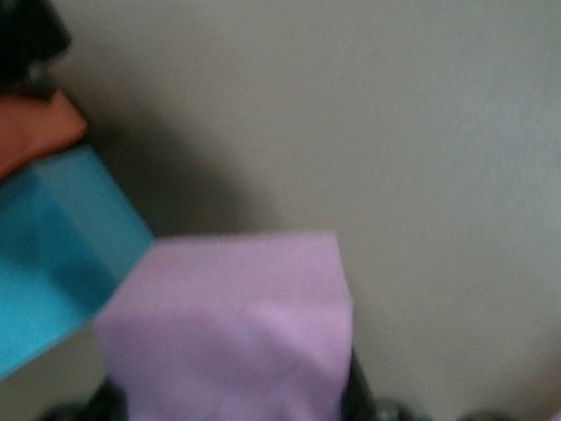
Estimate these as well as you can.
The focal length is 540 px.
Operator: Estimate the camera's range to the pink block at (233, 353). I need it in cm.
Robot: 11.9 cm
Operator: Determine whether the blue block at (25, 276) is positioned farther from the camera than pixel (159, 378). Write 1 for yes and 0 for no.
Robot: 1
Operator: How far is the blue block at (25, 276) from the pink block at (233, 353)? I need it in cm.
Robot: 11.1 cm
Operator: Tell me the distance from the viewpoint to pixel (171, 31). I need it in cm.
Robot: 22.7 cm
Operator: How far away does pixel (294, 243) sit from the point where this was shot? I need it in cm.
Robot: 16.2 cm
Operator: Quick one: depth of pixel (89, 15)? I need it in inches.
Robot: 8.9 in
